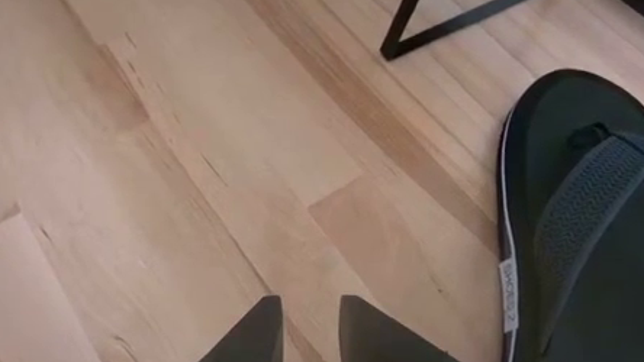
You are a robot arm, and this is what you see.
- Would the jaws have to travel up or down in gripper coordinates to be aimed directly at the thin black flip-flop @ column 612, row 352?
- It's down.
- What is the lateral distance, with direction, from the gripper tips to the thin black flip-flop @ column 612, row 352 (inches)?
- From here, 6.3 inches right.
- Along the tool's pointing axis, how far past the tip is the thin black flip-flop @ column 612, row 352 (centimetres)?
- I'd say 10.1 centimetres.
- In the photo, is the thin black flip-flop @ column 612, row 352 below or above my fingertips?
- In the photo, the thin black flip-flop @ column 612, row 352 is below the fingertips.
